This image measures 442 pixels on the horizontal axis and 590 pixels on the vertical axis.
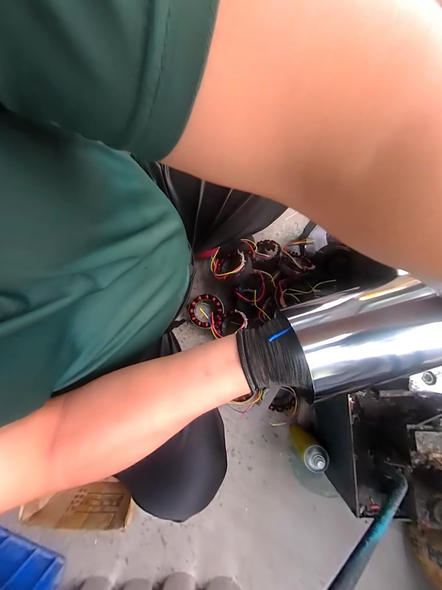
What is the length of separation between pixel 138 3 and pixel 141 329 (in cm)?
29.4

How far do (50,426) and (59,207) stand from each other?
0.215m

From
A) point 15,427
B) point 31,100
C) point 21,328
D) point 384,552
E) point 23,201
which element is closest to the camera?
point 31,100

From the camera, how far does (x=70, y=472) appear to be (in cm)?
22.4

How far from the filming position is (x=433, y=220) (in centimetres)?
11.9

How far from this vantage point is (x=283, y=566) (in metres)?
0.673

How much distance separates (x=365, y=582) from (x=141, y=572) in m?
0.648

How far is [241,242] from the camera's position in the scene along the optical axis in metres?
0.795

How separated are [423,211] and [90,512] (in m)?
0.919

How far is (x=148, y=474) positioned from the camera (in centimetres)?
29.8

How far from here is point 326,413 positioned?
0.667 meters

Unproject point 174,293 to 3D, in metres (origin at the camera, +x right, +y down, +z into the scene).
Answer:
(-0.069, -0.003, 0.337)

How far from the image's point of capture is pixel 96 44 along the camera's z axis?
6.4 centimetres

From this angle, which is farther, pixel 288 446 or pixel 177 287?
pixel 288 446

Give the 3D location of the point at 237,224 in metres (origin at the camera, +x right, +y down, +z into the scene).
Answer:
(0.034, -0.143, 0.465)

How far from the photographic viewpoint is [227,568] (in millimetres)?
689

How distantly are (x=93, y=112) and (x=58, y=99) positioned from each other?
0.034ft

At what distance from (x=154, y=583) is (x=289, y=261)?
101.6 centimetres

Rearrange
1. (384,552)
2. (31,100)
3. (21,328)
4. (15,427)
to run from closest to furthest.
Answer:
(31,100), (21,328), (15,427), (384,552)

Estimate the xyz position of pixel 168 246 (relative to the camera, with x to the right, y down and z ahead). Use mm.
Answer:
(-70, -65, 307)

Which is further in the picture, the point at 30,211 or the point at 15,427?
the point at 15,427

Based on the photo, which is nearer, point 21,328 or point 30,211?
point 30,211

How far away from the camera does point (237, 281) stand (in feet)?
2.548
